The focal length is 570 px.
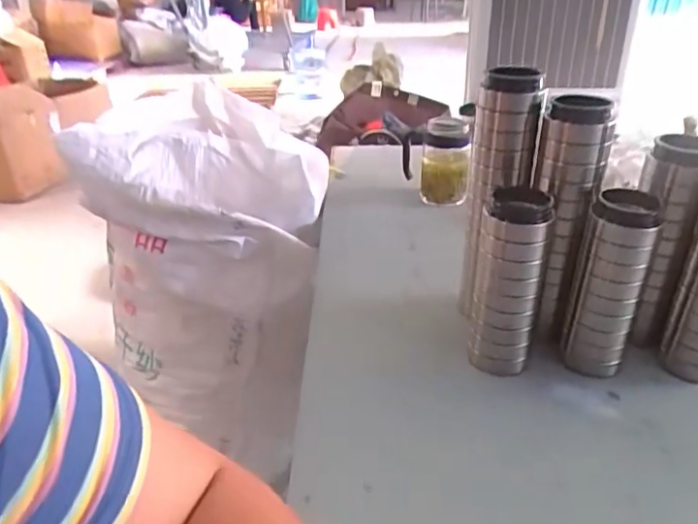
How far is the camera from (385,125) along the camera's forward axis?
57.32 inches

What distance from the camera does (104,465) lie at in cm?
23.1

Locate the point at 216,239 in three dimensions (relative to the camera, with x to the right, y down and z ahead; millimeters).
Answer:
(-209, -36, 909)

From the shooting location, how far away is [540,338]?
66.0cm

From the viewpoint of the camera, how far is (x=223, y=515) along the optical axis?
0.899 feet

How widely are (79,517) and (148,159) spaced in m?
0.752

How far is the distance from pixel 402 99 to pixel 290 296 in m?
0.743

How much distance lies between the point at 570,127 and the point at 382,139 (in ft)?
2.611

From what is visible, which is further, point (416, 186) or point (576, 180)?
point (416, 186)

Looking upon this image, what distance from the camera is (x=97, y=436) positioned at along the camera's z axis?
0.772 ft

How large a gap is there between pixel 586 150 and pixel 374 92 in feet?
3.223

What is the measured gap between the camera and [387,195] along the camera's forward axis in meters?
1.051

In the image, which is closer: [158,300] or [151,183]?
[151,183]

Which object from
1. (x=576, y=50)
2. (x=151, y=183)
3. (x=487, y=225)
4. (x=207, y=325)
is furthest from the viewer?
(x=576, y=50)

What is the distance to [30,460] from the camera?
203mm

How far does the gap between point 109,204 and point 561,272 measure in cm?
65.2

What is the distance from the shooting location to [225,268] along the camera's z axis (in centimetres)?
92.7

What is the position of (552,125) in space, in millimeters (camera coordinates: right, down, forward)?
(193, -129, 539)

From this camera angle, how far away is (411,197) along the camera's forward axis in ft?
3.375

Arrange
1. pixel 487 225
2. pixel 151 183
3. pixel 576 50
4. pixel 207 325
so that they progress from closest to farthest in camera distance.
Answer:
1. pixel 487 225
2. pixel 151 183
3. pixel 207 325
4. pixel 576 50

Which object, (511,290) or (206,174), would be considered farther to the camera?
(206,174)

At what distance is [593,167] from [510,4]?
129.4 centimetres

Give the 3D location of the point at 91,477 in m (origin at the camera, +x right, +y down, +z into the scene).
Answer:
(-0.101, 0.085, 0.227)
